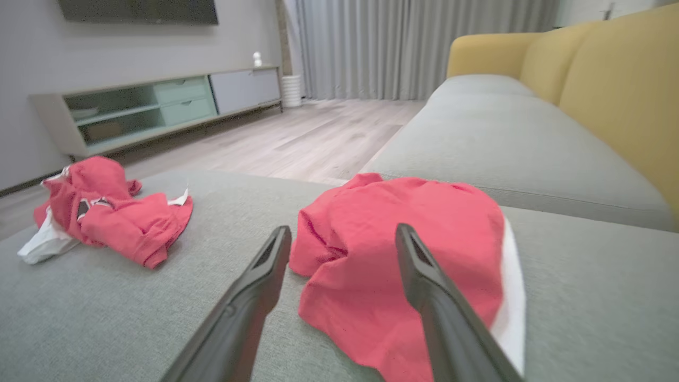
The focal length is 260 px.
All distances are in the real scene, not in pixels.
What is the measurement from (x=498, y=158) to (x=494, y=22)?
3.132 meters

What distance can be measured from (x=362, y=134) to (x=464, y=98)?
0.999m

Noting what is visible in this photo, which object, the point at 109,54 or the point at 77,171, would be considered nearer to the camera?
the point at 77,171

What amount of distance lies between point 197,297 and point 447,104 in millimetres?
1099

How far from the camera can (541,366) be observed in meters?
0.162

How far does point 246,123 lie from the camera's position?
265.7 cm

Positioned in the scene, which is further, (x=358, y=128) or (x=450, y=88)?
(x=358, y=128)

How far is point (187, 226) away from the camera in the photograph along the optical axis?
0.329 m

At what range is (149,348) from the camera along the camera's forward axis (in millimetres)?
194

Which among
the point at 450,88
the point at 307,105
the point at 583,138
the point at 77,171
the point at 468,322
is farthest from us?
the point at 307,105

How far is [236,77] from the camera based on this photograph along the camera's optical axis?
229.6 centimetres

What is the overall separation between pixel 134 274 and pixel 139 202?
0.127 m

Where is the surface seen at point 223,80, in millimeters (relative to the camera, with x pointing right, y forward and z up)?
(-978, 2181, 1106)

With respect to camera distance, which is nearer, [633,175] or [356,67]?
[633,175]

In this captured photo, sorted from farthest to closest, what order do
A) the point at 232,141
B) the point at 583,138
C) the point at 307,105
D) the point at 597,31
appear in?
the point at 307,105 → the point at 232,141 → the point at 597,31 → the point at 583,138

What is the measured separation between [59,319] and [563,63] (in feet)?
5.812

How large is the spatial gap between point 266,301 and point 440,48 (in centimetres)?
366.5

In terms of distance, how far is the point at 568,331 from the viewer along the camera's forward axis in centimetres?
18.1

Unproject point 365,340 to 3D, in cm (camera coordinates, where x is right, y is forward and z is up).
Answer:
(1.7, 17.0, -8.4)

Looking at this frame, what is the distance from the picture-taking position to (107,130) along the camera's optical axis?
5.616 ft

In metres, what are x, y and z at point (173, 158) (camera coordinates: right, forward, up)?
(-1.153, 1.800, 0.374)

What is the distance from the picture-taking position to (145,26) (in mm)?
1886

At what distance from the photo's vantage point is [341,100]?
358.0 centimetres
